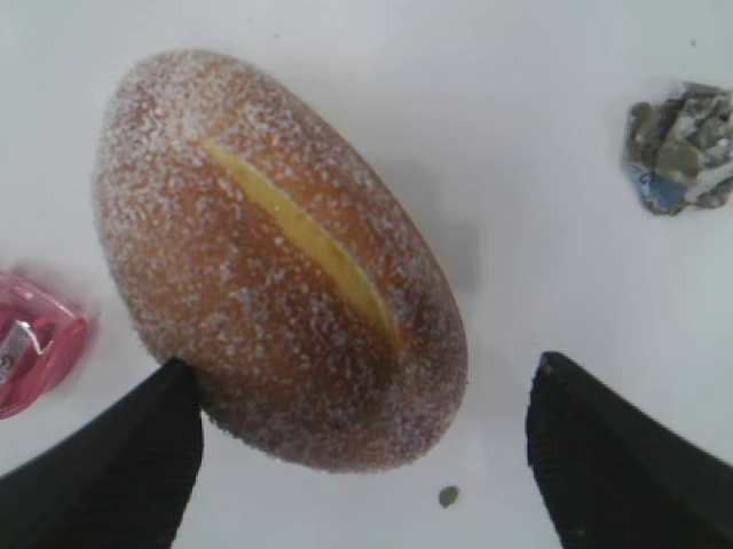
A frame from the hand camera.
Looking through the camera, the crumb at pixel (x=447, y=495) is about 18.0 cm away.
The scene depth at point (x=149, y=197) is 10.8 cm.
The estimated depth of point (x=690, y=472) from the camera is 7.4 cm.
Of point (x=446, y=389) and point (x=601, y=172), the more distant from the viewpoint is point (x=601, y=172).
